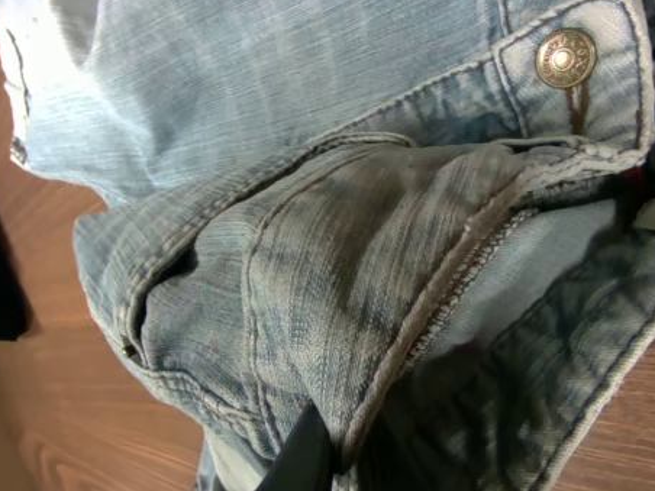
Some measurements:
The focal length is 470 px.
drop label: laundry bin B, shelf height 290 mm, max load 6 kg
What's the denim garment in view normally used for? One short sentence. It's clothing, worn on the body.
Can you tell how far the spot at (654,145) is from the camera? 0.136 metres.
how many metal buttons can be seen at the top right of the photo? just one
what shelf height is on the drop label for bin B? 290 mm
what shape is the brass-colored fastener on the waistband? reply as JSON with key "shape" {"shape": "round"}
